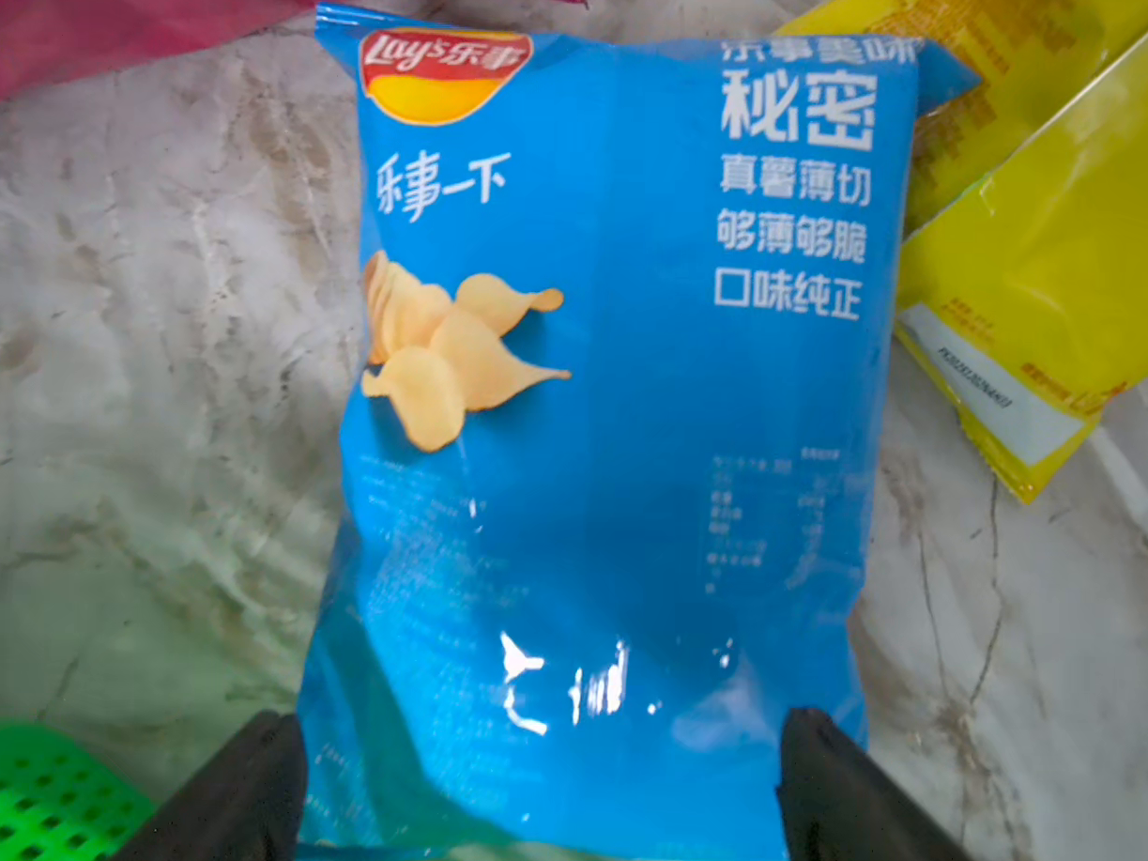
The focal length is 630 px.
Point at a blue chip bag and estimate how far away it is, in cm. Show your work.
Position in the image: (633, 226)
Edge pixels: (342, 433), (876, 449)
Span in pixels = √((876 − 342)² + (449 − 433)²) = 534 px
Physical span ≈ 11.8 cm
Depth = focal length × physical span ÷ span in pixels = 630 × 11.8 ÷ 534 = 13.9 cm
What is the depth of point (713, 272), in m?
0.129
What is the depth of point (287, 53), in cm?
21.9
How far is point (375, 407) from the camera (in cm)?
14.4
